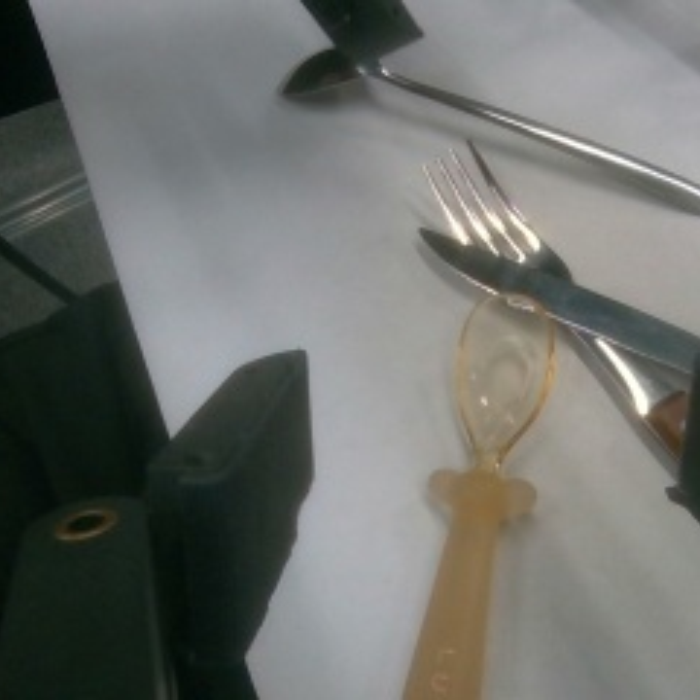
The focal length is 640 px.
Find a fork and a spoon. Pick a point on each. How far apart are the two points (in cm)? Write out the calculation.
Fork: at (485, 220), depth: about 21.5 cm
Spoon: at (506, 345), depth: about 18.9 cm
Gap across the image: about 4.3 cm
Depth gap = 21.5 - 18.9 = 2.6 cm
Total distance = sqrt(gap across the image^2 + depth gap^2) = sqrt(4.3^2 + 2.6^2) = 5.0 cm
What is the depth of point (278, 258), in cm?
21.9
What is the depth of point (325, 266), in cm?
21.4
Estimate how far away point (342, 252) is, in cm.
21.6
